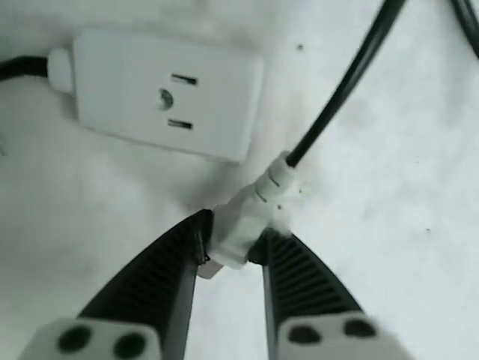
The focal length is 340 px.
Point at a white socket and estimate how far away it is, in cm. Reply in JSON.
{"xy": [165, 97], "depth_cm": 9.1}
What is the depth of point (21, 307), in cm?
15.2
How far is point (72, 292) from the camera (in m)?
0.147
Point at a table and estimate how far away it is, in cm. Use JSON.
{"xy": [390, 247], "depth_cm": 13.1}
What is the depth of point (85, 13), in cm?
9.6
